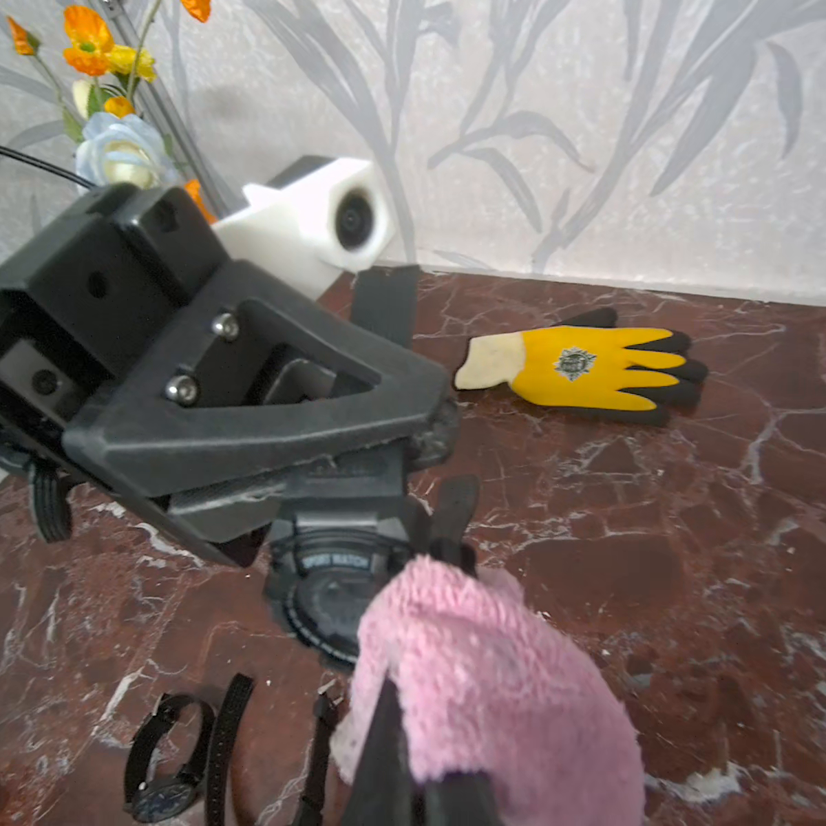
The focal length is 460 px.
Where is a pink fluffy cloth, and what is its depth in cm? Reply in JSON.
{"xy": [514, 712], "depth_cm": 7.3}
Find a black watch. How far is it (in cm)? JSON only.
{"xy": [161, 798], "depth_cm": 32.4}
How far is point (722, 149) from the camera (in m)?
0.463
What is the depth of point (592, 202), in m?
0.556
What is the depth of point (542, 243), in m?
0.623
